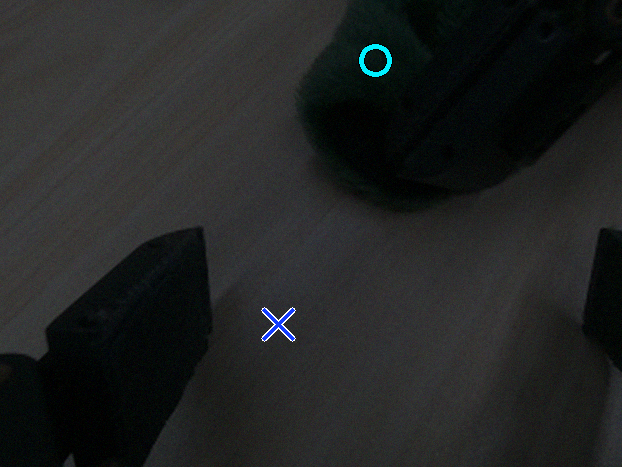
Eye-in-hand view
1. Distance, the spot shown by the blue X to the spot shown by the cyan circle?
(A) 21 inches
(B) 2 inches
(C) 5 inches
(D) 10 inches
(B) 2 inches
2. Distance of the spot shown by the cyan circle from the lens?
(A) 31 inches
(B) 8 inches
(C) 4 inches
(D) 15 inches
(C) 4 inches
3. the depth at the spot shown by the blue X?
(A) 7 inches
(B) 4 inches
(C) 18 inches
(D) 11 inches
(B) 4 inches
